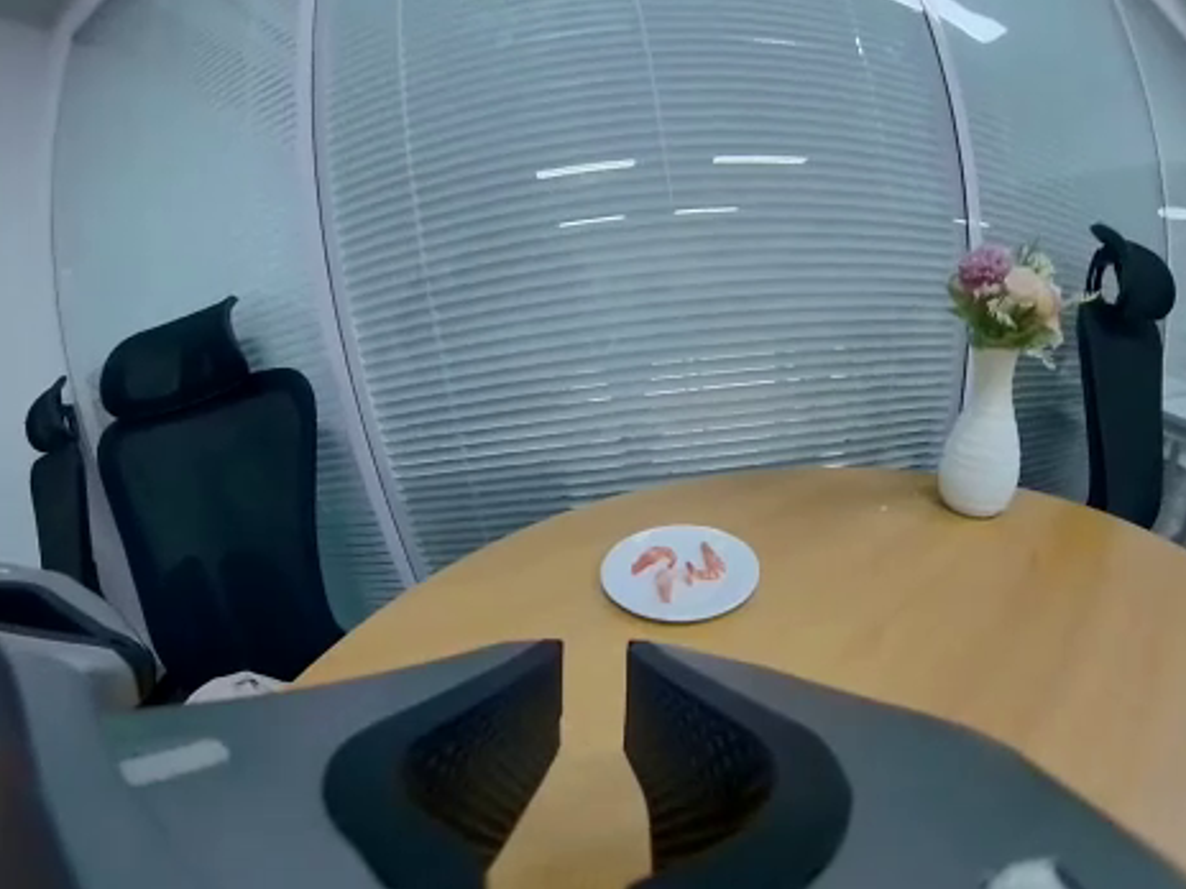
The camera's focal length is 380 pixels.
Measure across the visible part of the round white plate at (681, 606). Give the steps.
Physical span ~ 15.0 cm
Edges: (601, 573), (757, 573)
Apparent span = 757 - 601 = 156 px
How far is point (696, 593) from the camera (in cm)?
32.8
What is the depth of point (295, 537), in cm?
51.4
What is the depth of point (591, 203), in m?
0.489
